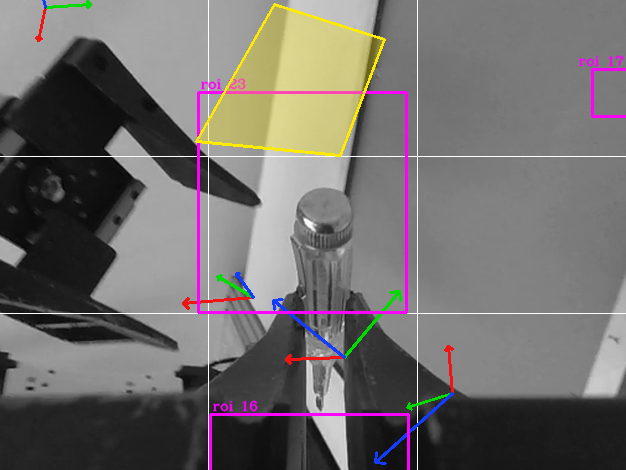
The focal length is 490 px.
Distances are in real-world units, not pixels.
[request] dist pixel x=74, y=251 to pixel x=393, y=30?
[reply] 340 mm
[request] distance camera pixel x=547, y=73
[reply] 287 mm
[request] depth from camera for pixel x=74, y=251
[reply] 287 mm
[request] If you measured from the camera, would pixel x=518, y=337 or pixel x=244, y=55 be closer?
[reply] pixel x=518, y=337
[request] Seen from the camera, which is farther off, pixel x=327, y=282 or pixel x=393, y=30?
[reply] pixel x=393, y=30
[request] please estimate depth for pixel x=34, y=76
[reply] 731 mm
